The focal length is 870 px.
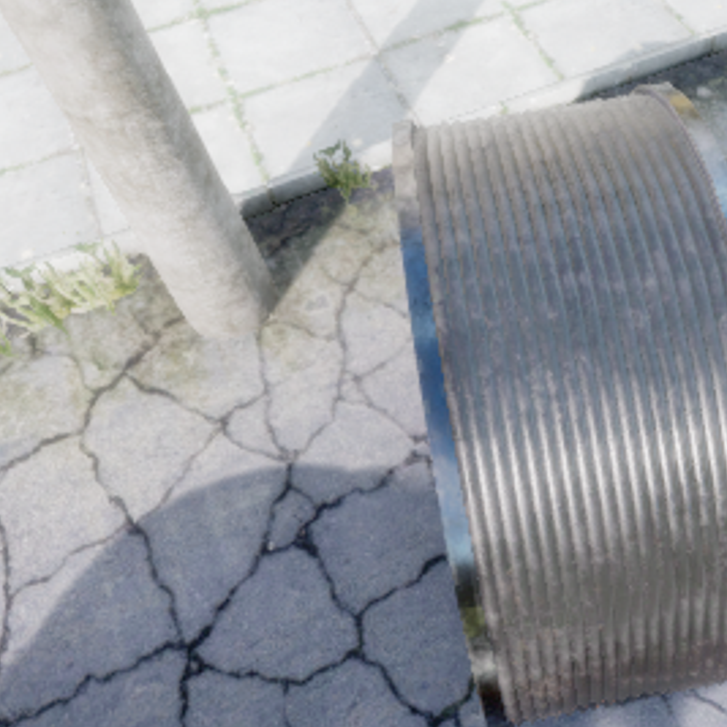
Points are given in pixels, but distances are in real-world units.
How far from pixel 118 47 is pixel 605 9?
3.74 metres

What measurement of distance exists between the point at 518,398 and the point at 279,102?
428 cm

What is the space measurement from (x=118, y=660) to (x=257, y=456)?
1028mm

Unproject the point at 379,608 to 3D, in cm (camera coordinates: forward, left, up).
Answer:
(391, -11, -105)

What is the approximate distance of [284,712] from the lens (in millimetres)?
3783

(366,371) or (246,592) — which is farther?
(366,371)

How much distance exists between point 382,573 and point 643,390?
2.20 m

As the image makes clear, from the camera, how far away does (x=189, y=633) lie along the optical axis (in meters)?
4.06

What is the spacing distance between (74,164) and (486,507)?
15.0 ft

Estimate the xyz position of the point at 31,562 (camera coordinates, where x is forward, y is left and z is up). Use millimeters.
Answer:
(4419, 1435, -881)

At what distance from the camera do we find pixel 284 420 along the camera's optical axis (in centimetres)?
453

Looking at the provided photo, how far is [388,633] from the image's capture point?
3848 millimetres

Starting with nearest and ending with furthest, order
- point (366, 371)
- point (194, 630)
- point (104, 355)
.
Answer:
1. point (194, 630)
2. point (366, 371)
3. point (104, 355)

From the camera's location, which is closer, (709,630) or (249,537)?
(709,630)

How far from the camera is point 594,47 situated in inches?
221

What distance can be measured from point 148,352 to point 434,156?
282cm

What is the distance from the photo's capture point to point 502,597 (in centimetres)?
219

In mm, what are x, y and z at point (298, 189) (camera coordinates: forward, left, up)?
(5292, 344, 1043)

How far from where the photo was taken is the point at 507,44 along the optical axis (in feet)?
19.0

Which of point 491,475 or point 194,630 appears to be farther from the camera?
point 194,630

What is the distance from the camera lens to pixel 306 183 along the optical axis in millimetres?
5280

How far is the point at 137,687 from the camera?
13.1 feet

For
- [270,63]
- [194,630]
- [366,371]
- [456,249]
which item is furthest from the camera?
[270,63]
